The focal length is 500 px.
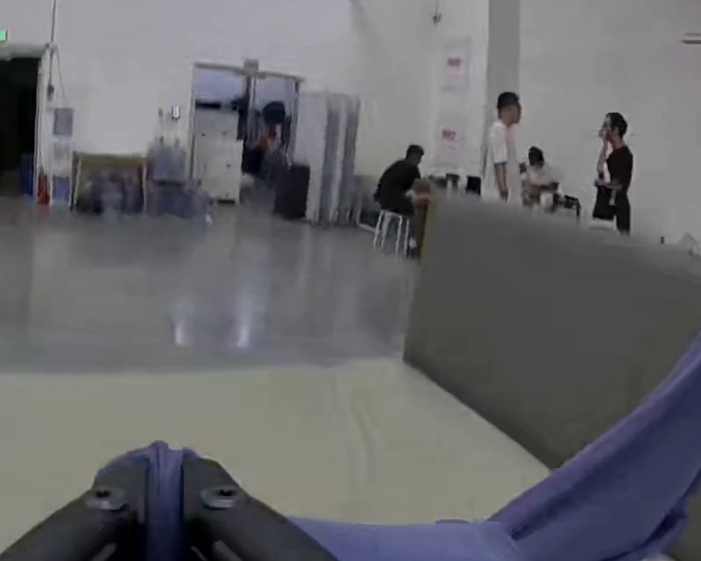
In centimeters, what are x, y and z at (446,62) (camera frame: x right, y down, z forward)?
(181.5, -351.7, 798.3)

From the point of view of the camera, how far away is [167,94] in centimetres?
616.5

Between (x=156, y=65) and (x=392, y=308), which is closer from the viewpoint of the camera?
(x=392, y=308)

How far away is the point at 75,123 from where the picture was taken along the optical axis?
18.384ft

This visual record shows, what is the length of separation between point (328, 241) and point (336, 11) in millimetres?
3799

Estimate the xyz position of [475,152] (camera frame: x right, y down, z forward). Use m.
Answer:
(2.034, -1.898, 7.694)

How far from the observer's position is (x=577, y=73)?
264.49 inches

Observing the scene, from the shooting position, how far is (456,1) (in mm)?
7590

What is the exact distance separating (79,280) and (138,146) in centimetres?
351.7

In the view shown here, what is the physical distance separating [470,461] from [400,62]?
25.860 ft

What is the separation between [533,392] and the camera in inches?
44.50

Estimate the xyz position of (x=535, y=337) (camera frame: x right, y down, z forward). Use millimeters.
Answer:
(431, 130, 1126)

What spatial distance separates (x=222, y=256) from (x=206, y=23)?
373.0 cm

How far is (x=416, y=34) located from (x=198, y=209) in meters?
4.852

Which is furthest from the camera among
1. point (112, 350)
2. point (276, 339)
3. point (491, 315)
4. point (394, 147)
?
point (394, 147)

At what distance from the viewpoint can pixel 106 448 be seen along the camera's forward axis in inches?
33.05

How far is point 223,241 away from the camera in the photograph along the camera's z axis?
5238 millimetres

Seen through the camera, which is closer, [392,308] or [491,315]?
[491,315]

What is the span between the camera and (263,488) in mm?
857

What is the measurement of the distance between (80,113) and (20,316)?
423.7cm

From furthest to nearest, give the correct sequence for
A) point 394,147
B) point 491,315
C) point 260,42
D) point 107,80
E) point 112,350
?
point 394,147, point 260,42, point 107,80, point 112,350, point 491,315

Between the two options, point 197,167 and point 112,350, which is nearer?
point 112,350

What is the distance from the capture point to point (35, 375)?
0.991 meters
